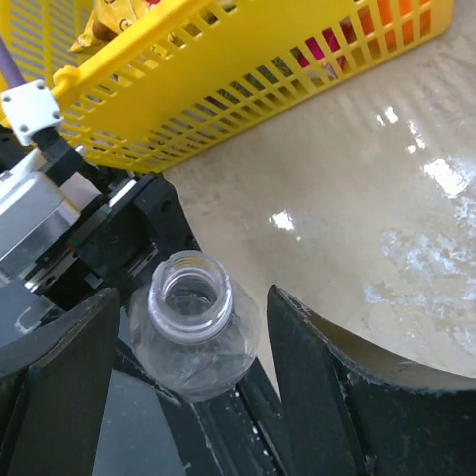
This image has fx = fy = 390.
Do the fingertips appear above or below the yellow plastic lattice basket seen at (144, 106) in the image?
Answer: below
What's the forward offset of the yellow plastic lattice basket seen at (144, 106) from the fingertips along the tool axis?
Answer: 26.3 cm
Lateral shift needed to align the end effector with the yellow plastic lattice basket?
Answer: left 4.9 cm
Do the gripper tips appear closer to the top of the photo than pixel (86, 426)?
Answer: yes
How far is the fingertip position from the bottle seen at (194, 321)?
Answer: 1.6 cm
